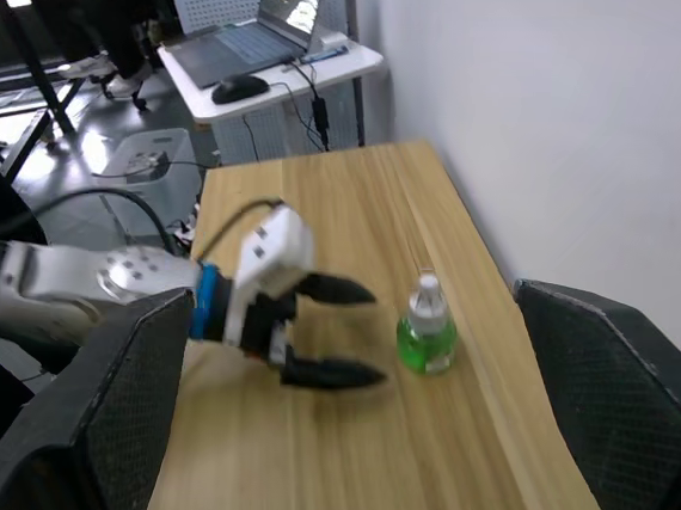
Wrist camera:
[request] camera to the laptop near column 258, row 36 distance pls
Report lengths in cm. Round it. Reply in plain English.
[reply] The laptop near column 258, row 36 appears at a camera distance of 111 cm.
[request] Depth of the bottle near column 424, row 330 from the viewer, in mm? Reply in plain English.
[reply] The bottle near column 424, row 330 lies at roughly 327 mm from the camera.
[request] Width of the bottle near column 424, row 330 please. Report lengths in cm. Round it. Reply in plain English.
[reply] The bottle near column 424, row 330 measures 4 cm across.
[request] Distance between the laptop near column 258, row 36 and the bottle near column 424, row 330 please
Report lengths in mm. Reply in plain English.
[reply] The 3D distance between the laptop near column 258, row 36 and the bottle near column 424, row 330 comes to 995 mm.
